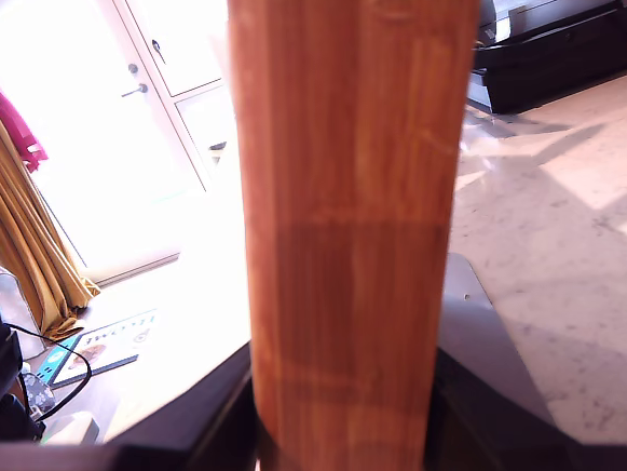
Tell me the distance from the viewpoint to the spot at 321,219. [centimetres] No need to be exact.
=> The camera is 8 centimetres from the spot at 321,219.
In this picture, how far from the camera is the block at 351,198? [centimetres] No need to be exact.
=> About 8 centimetres from the camera.
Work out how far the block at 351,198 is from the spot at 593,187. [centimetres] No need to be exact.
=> Straight line: 38 centimetres.
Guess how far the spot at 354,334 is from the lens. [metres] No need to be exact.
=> Its depth is about 0.09 metres.
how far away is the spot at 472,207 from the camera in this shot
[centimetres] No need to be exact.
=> Estimated at 43 centimetres.
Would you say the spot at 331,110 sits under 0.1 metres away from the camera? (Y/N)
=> Y
